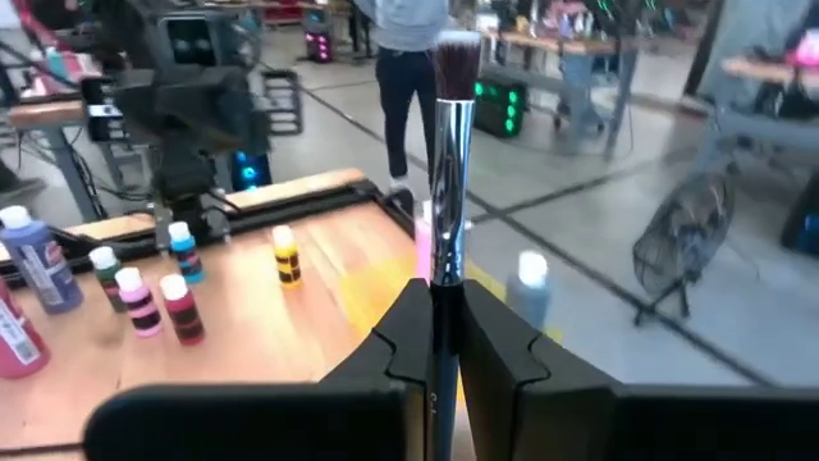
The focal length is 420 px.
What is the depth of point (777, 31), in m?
3.847
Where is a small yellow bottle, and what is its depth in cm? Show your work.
Location: (286, 250)
Edges: (281, 225), (291, 286)
Size in pixels = sqrt((291 - 281)^2 + (286 - 225)^2) = 62 px
Real size: about 10.0 cm
Distance = focal length * real size / size in pixels = 420 * 10.0 / 62 = 67.7 cm
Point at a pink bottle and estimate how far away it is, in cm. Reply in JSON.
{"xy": [23, 351], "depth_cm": 50.5}
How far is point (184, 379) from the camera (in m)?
0.512
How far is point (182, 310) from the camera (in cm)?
53.0
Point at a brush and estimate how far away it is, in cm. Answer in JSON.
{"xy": [456, 53], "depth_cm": 8.5}
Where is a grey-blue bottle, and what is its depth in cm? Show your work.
Location: (527, 283)
Edges: (506, 289), (550, 292)
Size in pixels = sqrt((550 - 506)^2 + (292 - 289)^2) = 44 px
Real size: about 4.5 cm
Distance = focal length * real size / size in pixels = 420 * 4.5 / 44 = 43.0 cm
